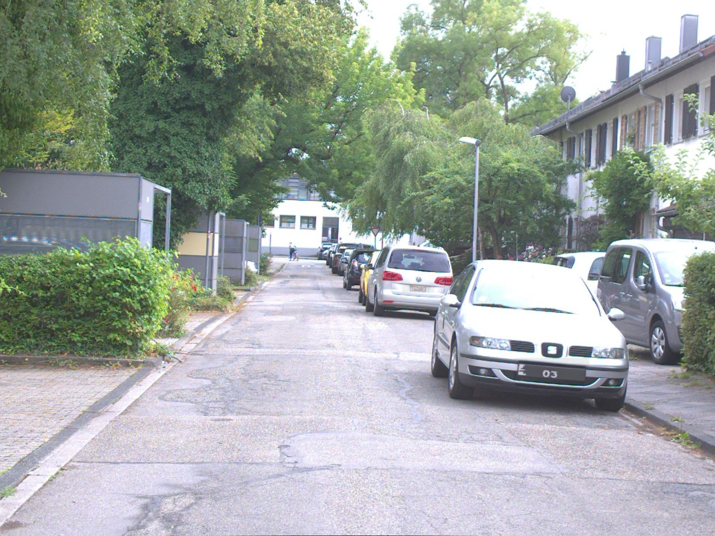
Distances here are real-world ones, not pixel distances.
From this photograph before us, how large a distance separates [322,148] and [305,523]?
2531 inches

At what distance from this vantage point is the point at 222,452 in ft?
36.2

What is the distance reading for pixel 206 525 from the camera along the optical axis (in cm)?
826

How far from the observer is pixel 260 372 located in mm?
17824

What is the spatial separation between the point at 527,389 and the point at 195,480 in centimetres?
560

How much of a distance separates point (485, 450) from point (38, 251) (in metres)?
9.85

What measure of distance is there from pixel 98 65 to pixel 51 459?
324 inches

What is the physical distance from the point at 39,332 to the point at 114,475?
8.53 metres

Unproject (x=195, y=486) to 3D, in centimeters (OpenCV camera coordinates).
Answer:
(-103, 137, 969)

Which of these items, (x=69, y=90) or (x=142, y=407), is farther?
(x=69, y=90)

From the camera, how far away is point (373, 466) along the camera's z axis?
10.4m

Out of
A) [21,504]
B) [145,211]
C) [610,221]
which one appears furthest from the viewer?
[610,221]

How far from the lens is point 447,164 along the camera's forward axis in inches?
1957

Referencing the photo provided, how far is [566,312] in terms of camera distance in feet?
51.2

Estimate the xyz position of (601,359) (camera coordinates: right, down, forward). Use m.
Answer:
(2.33, 0.87, 14.67)

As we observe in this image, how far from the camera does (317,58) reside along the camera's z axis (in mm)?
33354

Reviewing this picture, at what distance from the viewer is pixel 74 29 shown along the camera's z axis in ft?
57.4

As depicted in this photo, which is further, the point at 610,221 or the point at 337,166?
the point at 337,166

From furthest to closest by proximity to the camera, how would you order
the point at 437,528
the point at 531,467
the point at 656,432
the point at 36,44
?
the point at 36,44
the point at 656,432
the point at 531,467
the point at 437,528

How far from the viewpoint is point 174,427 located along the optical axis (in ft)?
40.7

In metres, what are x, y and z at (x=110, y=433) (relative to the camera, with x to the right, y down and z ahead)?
(-1.96, 1.30, 12.11)

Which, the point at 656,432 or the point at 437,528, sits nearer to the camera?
the point at 437,528

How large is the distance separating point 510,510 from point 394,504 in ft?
2.25
